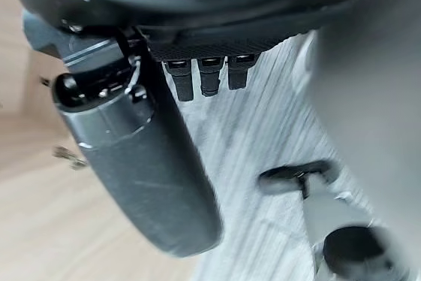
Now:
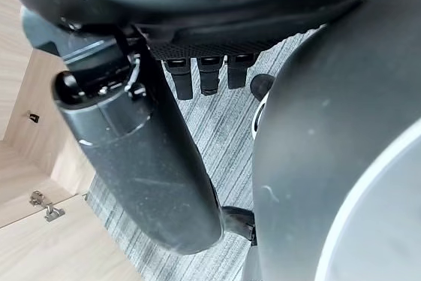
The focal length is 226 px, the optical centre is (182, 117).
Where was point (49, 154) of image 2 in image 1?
hidden
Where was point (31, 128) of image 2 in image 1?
[44, 93]
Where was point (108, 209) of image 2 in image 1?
hidden
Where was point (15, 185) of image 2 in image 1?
[37, 143]
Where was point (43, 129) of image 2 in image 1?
hidden
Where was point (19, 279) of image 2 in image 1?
[54, 215]
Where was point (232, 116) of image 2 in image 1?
hidden
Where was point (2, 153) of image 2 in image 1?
[20, 120]
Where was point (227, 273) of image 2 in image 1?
[255, 204]
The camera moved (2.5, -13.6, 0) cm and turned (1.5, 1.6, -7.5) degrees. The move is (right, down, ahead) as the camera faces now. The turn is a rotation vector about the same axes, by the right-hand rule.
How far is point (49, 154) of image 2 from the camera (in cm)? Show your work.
Same point in image 1: hidden, so can't triangulate
Estimated depth ≈ 63.3 cm
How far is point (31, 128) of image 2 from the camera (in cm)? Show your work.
Same point in image 1: (44, 93)
Lens distortion: small
Without the rotation = (44, 93) rotated by (-1.5, -1.6, 7.5) degrees = (40, 80)
Parallax in y = 80 - 128 = -48 px
Pixels from centre = 80 - 117 = -37 px
Depth = (focal length × move down - pixels from centre × move ahead) / parallax = (226 × (-13.6) - (-37) × 0) / (-48) = (-3073.6 - 0) / (-48) = -3073.6 / (-48) = 64.0 cm
